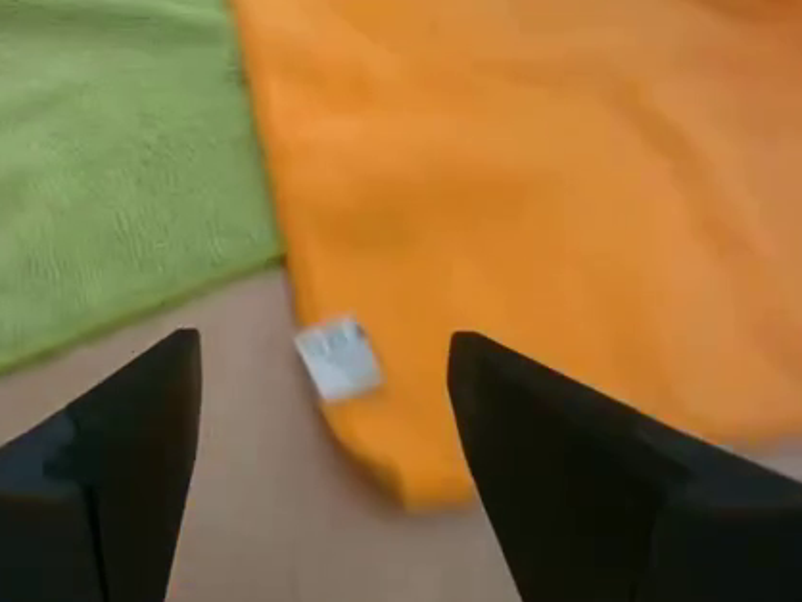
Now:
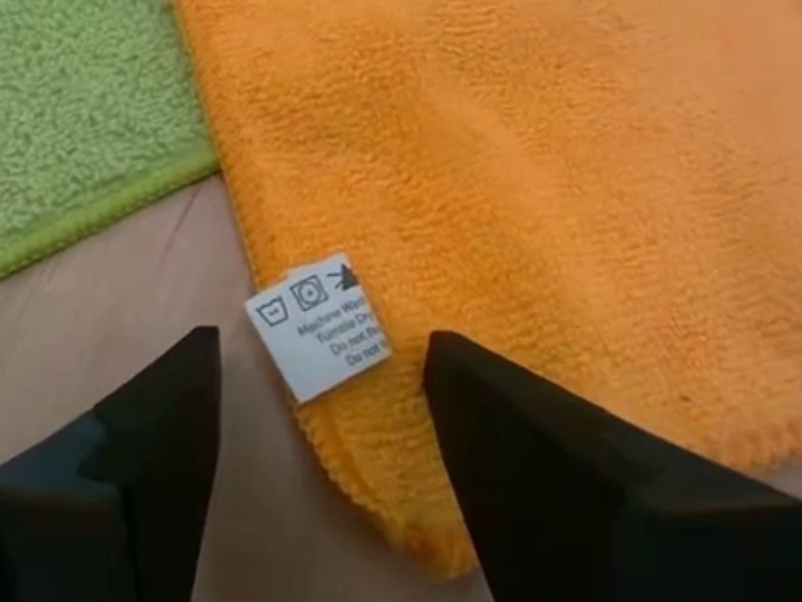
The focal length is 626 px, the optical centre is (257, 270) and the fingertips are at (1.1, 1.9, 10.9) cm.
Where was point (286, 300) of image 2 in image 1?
[321, 338]
